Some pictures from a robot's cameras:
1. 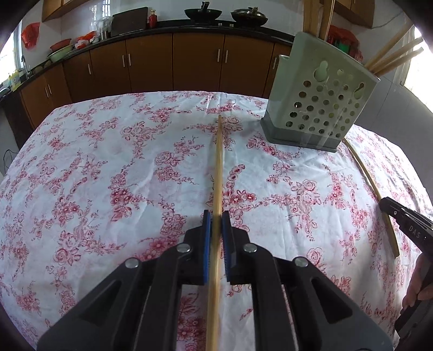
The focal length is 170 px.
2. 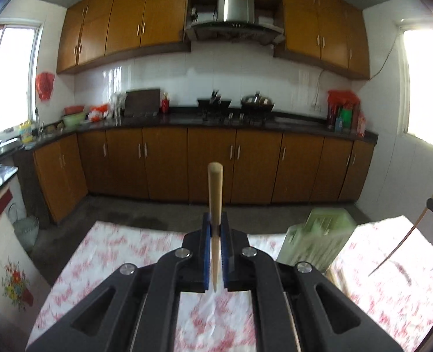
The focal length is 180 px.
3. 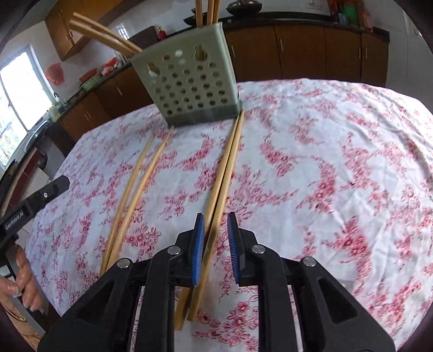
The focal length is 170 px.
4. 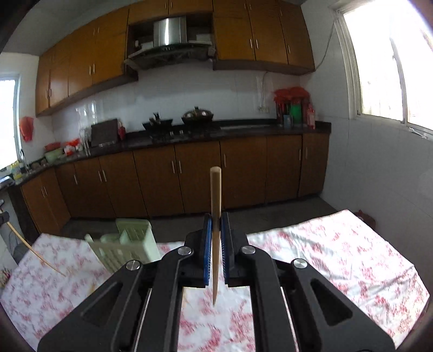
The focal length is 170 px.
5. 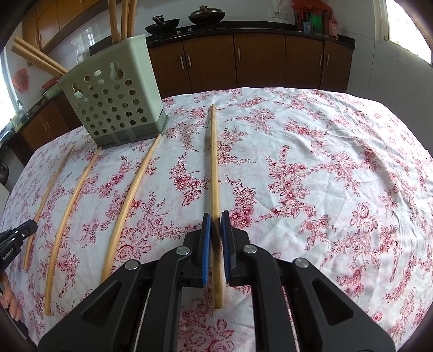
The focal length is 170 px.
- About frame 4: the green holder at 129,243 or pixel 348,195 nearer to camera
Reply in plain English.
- The green holder at 129,243, I think.
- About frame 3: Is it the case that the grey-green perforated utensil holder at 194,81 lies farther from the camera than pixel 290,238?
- Yes
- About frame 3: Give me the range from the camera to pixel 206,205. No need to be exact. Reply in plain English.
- It's roughly 156 millimeters from the lens.
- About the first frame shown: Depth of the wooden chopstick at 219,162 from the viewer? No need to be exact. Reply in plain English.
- Approximately 163 millimeters.
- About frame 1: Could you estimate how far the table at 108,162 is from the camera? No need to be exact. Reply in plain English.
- 154 millimeters.
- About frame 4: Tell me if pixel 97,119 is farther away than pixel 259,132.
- Yes
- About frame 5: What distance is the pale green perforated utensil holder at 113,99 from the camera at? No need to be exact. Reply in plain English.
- Close to 166 millimeters.
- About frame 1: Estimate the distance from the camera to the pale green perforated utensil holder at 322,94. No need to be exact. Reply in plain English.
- Around 139 millimeters.
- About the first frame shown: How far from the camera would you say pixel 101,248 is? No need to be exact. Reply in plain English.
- Maybe 99 millimeters.
